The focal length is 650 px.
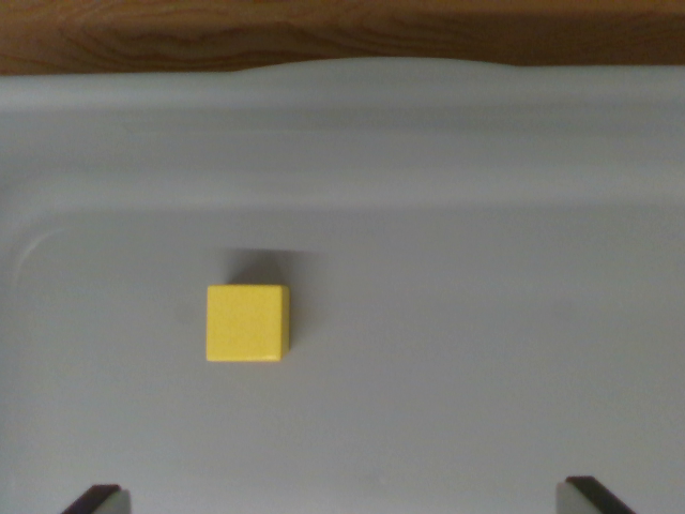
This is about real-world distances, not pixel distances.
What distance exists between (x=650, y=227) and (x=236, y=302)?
0.882 ft

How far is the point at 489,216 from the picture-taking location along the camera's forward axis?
429mm

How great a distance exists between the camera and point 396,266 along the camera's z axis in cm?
42.8

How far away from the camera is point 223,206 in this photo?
1.416 feet

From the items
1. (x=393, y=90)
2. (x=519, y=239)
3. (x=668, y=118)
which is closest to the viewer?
(x=393, y=90)

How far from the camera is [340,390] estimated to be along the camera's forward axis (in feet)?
1.389

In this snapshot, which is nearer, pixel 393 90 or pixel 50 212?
pixel 393 90

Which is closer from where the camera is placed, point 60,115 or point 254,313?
point 60,115

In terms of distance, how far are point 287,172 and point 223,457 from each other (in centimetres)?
18.9

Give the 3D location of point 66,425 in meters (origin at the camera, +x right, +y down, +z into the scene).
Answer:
(-0.181, 0.104, 0.425)

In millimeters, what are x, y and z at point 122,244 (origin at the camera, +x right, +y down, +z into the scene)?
(-147, -13, 431)

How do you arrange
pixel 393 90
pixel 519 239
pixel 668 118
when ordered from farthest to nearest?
pixel 519 239, pixel 668 118, pixel 393 90

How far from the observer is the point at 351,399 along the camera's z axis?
0.423 m

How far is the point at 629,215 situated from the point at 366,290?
6.98 inches

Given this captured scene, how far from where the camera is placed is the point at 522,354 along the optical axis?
423mm

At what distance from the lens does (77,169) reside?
0.417 meters

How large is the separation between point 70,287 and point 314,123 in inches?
8.08

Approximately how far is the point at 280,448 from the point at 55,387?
5.96 inches

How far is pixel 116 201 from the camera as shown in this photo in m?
0.432

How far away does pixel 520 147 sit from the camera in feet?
1.269

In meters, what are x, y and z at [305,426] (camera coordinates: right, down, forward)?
(-0.027, 0.105, 0.422)

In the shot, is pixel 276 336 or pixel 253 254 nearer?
pixel 276 336

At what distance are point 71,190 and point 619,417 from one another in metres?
0.382
